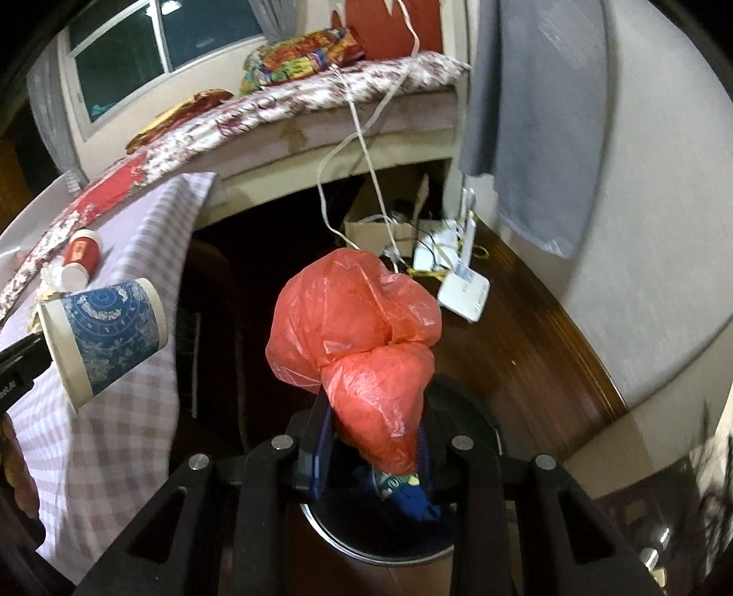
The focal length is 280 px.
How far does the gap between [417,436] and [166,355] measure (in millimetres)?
288

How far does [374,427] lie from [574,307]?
0.628m

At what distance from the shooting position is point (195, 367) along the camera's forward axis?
1.816 feet

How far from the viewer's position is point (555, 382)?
0.530m

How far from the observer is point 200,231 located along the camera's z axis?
2.030 ft

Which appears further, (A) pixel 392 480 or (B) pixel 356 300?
(A) pixel 392 480

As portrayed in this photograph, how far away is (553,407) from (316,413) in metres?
0.606

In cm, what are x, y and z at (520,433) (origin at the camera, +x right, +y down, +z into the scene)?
(30.9, 24.2, 48.3)

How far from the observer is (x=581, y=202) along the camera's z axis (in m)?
0.272

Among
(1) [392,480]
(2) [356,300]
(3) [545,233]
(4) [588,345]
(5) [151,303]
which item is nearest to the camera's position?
(2) [356,300]

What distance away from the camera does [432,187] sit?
84.0cm

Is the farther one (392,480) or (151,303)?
(392,480)

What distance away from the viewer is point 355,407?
9.7cm

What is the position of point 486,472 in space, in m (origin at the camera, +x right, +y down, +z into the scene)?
(0.031, 0.042, 0.062)

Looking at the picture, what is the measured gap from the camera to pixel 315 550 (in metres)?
0.388

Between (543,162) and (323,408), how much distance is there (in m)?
0.384

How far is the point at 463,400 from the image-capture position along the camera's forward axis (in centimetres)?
31.6

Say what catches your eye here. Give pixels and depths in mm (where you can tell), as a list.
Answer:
- crumpled red plastic bag (358, 339): 107 mm
- router (463, 294): 660 mm
- round dark trash bin (390, 527)
